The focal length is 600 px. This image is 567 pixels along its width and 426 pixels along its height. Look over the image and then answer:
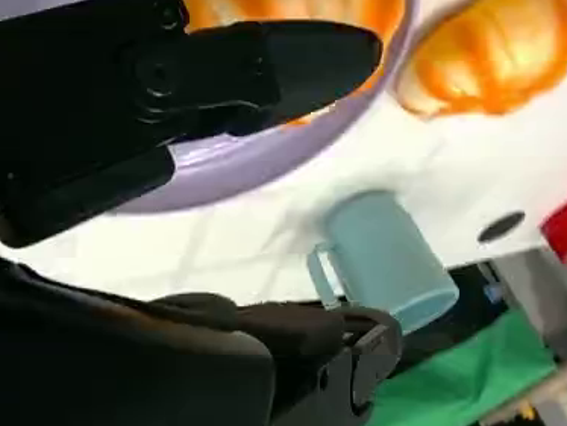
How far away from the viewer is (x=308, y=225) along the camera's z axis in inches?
18.42

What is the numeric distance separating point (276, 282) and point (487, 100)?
0.263 meters

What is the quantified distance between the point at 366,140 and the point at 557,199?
350mm

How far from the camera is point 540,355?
1.096 metres

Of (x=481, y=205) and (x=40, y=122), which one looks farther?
(x=481, y=205)

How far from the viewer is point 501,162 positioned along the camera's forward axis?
1.680ft

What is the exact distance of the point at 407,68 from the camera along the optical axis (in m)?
0.334

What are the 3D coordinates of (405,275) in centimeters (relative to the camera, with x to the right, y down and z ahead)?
(8.7, 4.4, 42.2)

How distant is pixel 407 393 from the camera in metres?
1.001

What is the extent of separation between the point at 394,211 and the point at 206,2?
0.271 m

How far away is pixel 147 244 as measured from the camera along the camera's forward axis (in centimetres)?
39.9

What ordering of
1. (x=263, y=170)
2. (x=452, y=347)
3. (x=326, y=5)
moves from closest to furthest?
(x=326, y=5) < (x=263, y=170) < (x=452, y=347)

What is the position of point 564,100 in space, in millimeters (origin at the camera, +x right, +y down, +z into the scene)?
(220, -88, 462)

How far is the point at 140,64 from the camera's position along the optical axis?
8.4cm

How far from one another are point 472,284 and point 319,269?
76.5 centimetres

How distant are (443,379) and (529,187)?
55.4 cm

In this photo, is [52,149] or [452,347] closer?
[52,149]

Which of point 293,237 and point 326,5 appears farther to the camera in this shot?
point 293,237

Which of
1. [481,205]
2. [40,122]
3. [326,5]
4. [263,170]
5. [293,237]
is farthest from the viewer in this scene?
[481,205]

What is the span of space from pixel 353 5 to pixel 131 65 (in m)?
0.165

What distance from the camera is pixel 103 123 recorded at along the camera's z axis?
0.081 meters

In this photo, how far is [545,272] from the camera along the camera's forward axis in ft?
6.529

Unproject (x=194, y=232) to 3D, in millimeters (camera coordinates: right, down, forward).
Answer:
(-61, 14, 410)
